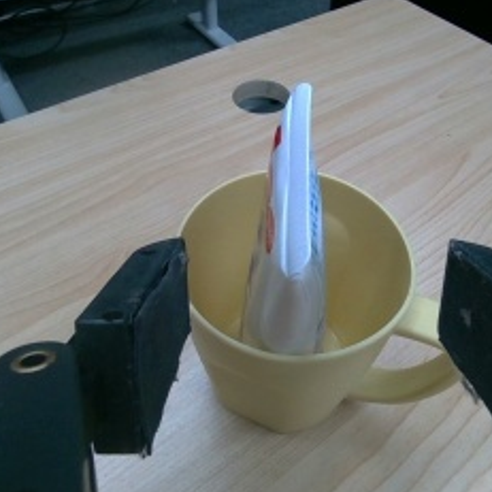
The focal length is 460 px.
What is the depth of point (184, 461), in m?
0.215
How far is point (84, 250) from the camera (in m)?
0.287
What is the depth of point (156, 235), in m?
0.297
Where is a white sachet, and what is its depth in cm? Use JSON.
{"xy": [288, 284], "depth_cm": 10.0}
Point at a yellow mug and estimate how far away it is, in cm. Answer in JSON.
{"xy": [284, 390], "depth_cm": 16.2}
